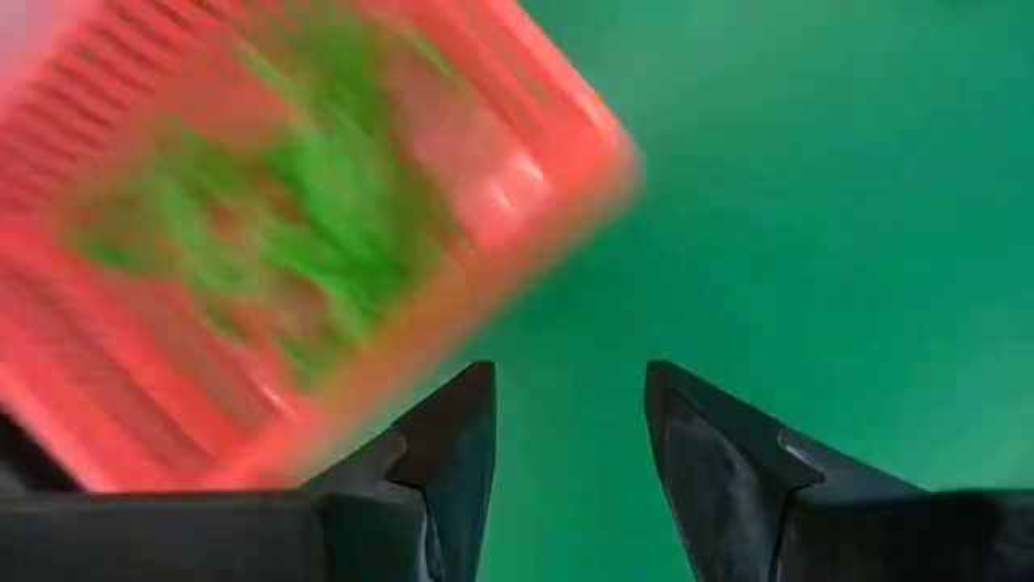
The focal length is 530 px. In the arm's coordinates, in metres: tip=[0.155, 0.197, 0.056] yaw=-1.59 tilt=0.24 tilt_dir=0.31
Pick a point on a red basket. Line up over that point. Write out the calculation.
Red basket: pixel (163, 411)
Going straight down, the gripper lands at: (569, 331)
Offset right in the picture ≈ -0.124 m
Offset up in the picture ≈ -0.021 m
Picture right, in the arm's axes = (cos(yaw), sin(yaw)) = (cos(-1.59), sin(-1.59)) = (-0.019, -1.000)
Picture up, in the arm's axes = (-sin(yaw), cos(yaw)) = (1.000, -0.019)
Move = offset right × picture right + offset up × picture up = -0.124 × (-0.019, -1.000) + (-0.021) × (1.000, -0.019) = (-0.019, 0.124) m
New position = tip + move = (0.155, 0.197) + (-0.019, 0.124) = (0.136, 0.321) m
Distance to move = √((-0.019)² + 0.124²) = 0.125 m
Already lined up (within 0.02 m)? 0.125 ≥ 0.02, so no
